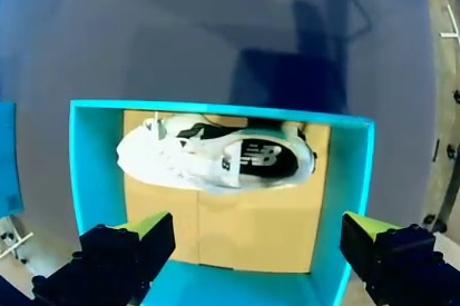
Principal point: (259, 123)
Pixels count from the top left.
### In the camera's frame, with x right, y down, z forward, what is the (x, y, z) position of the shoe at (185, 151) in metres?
(-0.091, 0.031, 0.283)

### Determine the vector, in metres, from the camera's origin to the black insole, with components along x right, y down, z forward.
(0.011, 0.046, 0.328)

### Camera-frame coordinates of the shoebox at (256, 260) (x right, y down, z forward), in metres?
(-0.004, 0.243, 0.379)

